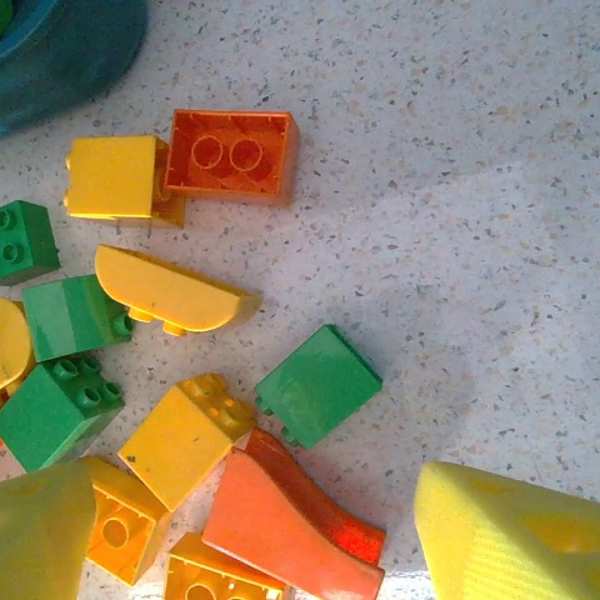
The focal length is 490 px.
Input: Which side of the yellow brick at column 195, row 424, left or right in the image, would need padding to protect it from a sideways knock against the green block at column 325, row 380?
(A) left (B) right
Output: B
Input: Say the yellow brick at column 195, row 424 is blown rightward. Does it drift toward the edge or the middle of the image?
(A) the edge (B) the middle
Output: B
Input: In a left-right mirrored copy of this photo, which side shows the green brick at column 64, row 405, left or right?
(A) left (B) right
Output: B
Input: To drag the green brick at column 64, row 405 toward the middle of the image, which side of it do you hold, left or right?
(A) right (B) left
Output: A
